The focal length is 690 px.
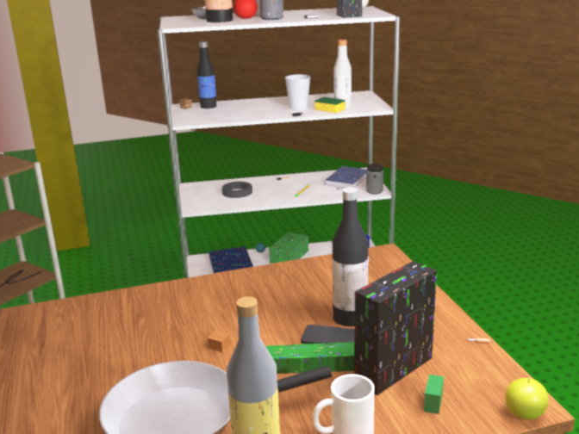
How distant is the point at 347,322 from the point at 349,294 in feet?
0.230

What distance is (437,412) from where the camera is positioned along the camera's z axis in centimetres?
120.9

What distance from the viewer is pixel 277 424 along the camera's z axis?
1072mm

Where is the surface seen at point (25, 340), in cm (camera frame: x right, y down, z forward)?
(-56.3, 26.4, 147.9)

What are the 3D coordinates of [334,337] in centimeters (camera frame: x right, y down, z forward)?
(9.4, 25.0, 143.0)

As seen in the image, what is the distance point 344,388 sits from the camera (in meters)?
1.169

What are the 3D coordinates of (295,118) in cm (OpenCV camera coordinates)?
(2.2, -33.2, 232.1)

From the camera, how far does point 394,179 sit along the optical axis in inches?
96.65

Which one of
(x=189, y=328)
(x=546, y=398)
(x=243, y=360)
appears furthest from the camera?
(x=189, y=328)

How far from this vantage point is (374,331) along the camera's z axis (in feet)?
3.982

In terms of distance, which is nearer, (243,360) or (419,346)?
(243,360)

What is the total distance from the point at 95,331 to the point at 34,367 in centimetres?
15.3

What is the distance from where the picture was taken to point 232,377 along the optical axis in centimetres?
102.0

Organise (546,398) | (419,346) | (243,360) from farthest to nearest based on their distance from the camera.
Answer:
(419,346), (546,398), (243,360)

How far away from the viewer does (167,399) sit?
1.271 meters

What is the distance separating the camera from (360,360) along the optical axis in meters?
1.267

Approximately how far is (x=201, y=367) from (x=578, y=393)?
1.663 m

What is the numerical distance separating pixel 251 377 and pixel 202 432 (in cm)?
24.0

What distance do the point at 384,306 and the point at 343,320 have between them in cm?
29.2

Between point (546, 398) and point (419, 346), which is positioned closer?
point (546, 398)

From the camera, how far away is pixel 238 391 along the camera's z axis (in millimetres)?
1021

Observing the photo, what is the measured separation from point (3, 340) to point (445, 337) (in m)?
0.936
